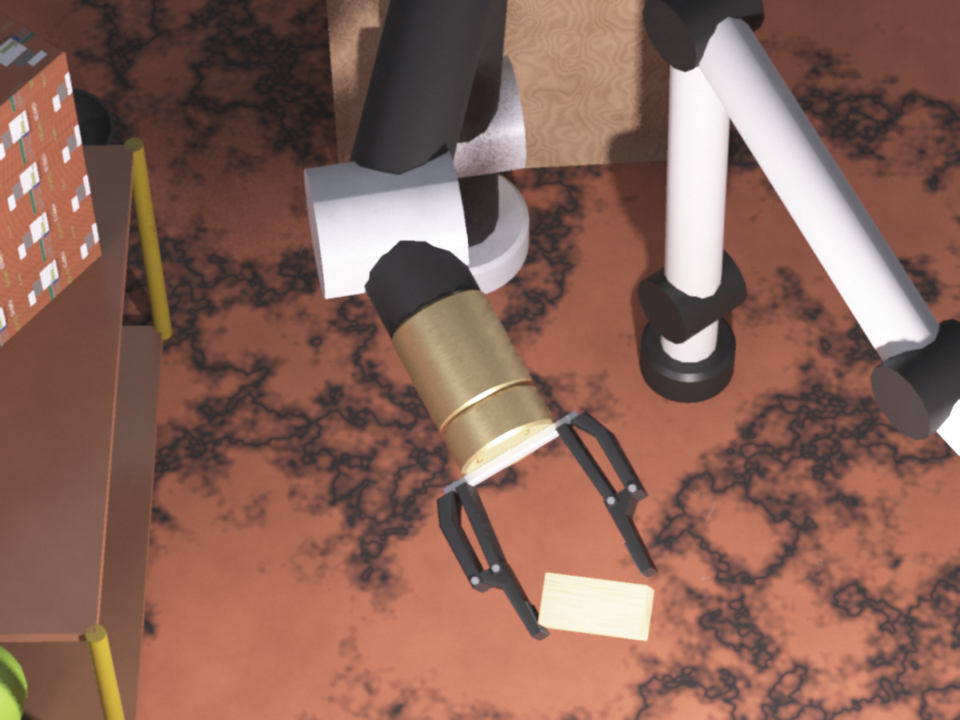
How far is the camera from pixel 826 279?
2.330 meters

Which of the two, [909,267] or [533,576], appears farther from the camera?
[909,267]

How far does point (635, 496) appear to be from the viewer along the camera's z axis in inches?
73.50

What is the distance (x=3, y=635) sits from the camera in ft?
6.234

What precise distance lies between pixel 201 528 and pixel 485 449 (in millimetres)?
399

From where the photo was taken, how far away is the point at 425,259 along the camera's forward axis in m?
1.903

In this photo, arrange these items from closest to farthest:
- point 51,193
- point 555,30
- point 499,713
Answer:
1. point 51,193
2. point 499,713
3. point 555,30

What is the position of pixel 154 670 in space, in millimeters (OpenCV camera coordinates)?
(-226, 216, 2136)

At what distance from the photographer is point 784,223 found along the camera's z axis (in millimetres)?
2362

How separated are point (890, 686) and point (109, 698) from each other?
1.792ft

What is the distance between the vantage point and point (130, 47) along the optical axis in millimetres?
2475

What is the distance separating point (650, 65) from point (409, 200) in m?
0.455

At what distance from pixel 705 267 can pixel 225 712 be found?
45.5 centimetres

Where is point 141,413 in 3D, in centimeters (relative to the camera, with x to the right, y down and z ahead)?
(-24.8, 3.9, 225.3)

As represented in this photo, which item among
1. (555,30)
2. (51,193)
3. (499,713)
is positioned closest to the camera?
(51,193)

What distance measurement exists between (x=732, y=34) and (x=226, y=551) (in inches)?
21.26

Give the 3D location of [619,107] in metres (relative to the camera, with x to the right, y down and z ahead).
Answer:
(0.106, -0.193, 2.345)

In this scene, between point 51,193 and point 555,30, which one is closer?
point 51,193

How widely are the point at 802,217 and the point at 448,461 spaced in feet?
1.364

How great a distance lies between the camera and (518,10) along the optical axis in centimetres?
225.0

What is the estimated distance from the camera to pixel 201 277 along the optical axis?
92.02 inches

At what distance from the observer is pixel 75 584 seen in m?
1.920
